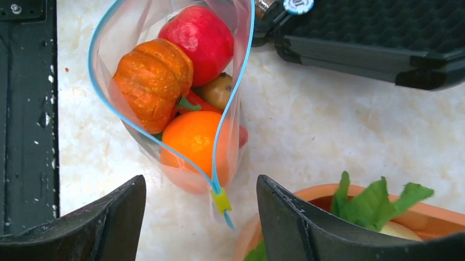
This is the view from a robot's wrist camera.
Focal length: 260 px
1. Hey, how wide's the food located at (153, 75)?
5.2cm
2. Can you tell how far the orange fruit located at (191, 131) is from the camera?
20.8cm
